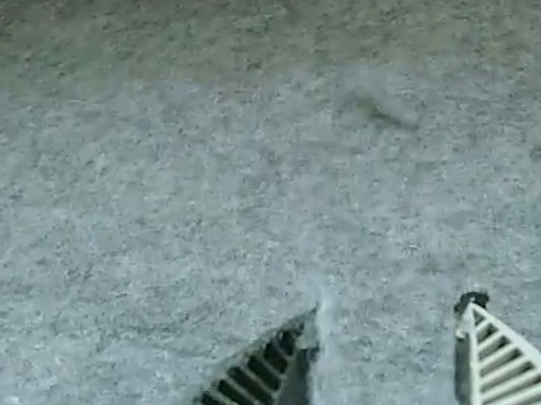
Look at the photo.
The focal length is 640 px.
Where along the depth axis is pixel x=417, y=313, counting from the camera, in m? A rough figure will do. Approximately 0.22 m.
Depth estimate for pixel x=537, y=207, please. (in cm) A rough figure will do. Approximately 23 cm.
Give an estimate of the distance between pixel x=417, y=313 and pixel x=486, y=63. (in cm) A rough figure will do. Approximately 12 cm.
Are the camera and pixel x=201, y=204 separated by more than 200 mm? Yes.
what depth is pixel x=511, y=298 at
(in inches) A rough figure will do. Approximately 8 in.
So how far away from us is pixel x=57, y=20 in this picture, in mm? Approximately 373 mm.
